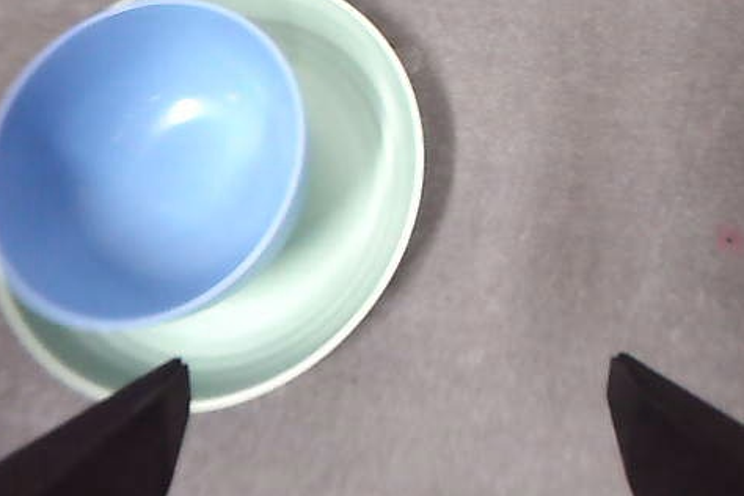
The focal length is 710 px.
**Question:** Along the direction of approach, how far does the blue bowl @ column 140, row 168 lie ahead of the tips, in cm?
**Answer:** 22.0 cm.

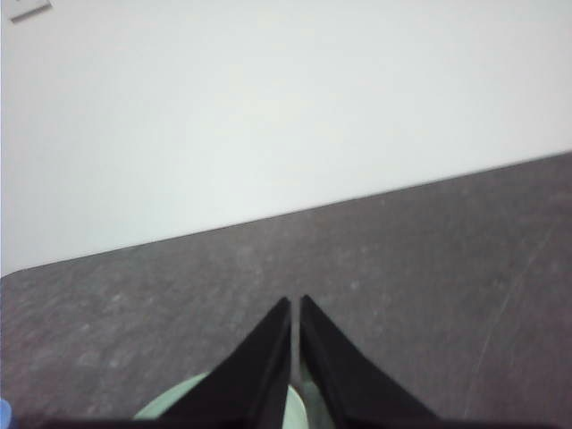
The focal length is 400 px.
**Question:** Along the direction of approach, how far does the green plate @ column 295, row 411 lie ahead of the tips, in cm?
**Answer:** 16.5 cm.

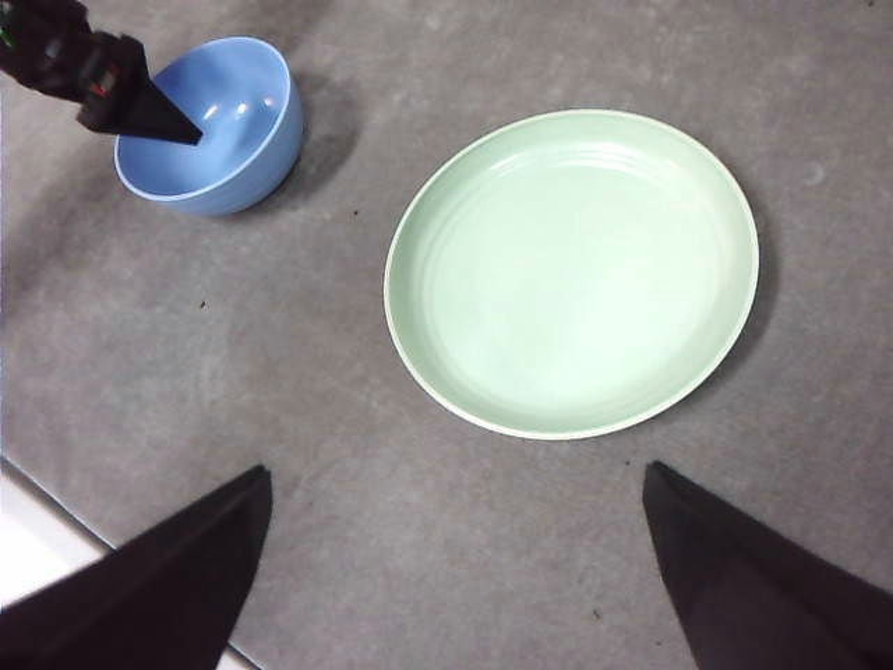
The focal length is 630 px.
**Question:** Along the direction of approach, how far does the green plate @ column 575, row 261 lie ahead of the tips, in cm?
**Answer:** 24.7 cm.

